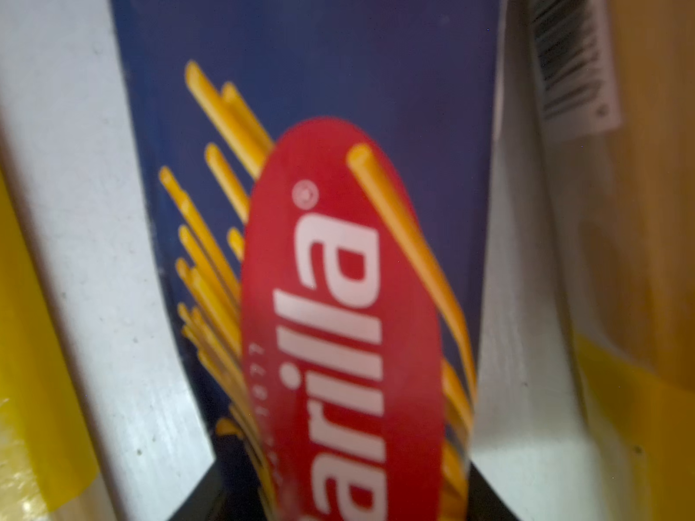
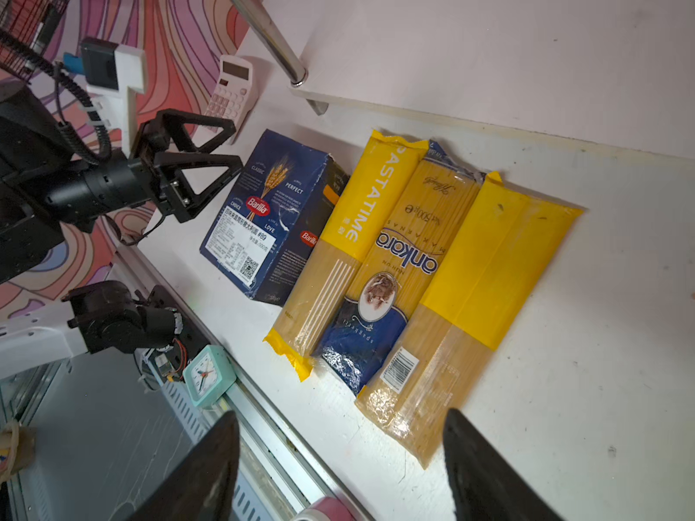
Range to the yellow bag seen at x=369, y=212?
Estimated at 35.6 cm.
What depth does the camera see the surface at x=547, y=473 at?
It's roughly 25.9 cm from the lens.
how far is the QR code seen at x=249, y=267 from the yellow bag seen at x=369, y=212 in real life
My estimate is 16.2 cm.
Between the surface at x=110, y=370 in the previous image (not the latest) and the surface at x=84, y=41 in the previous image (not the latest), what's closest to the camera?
The surface at x=84, y=41 in the previous image (not the latest) is closest.
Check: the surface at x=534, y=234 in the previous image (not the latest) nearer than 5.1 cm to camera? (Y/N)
N
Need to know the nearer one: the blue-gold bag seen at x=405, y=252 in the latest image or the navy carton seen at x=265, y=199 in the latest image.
That's the blue-gold bag.
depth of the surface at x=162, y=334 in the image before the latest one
Approximately 9.7 cm.
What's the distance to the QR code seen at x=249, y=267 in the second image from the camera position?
Approximately 36.3 cm.
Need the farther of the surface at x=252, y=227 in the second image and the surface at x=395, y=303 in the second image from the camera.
The more distant is the surface at x=252, y=227 in the second image.
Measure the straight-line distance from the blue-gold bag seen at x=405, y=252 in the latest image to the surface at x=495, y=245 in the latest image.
9.0 cm
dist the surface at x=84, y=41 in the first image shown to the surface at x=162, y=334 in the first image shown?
approx 8.5 cm
